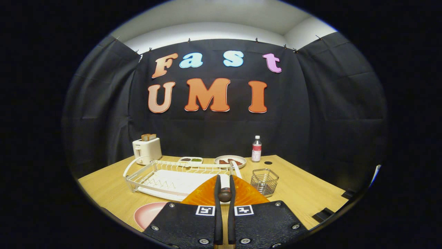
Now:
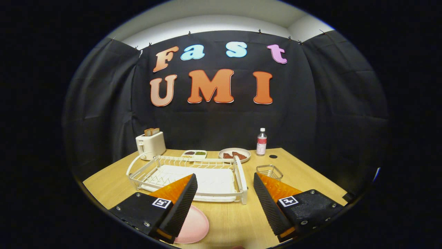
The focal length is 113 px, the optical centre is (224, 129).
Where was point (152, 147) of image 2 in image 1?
[149, 151]
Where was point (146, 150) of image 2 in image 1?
[143, 155]
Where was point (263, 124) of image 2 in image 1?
[258, 132]
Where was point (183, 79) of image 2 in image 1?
[181, 86]
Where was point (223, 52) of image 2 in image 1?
[221, 61]
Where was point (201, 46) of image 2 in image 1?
[200, 54]
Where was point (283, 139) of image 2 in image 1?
[277, 146]
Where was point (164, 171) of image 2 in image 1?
[161, 176]
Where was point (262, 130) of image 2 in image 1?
[257, 137]
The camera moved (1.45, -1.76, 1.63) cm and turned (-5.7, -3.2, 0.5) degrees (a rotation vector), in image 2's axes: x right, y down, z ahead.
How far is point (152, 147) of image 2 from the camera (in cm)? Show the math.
Same point in image 1: (149, 151)
Lens distortion: too large to triangulate
Estimated depth ≈ 53.3 cm
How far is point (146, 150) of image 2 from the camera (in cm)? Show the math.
Same point in image 1: (143, 155)
Lens distortion: too large to triangulate
Estimated depth ≈ 50.7 cm
